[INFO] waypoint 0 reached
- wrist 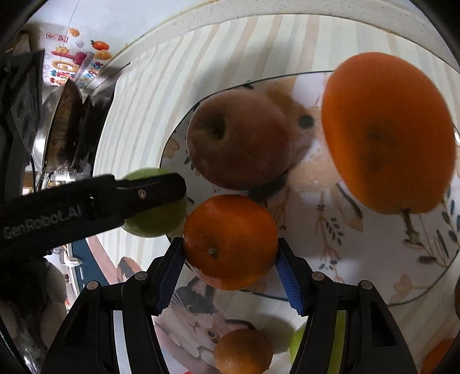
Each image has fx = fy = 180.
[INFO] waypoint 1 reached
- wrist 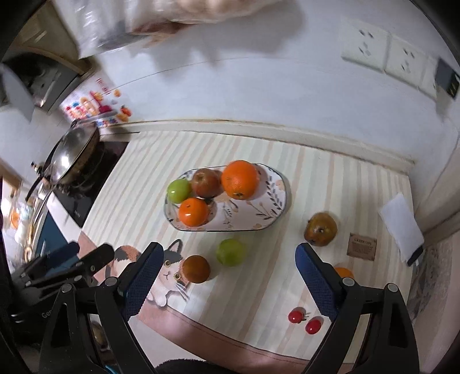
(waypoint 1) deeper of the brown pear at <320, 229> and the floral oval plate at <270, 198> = the floral oval plate
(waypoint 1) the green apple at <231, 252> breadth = 5.4 cm
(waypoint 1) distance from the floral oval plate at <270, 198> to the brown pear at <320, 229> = 13.3 cm
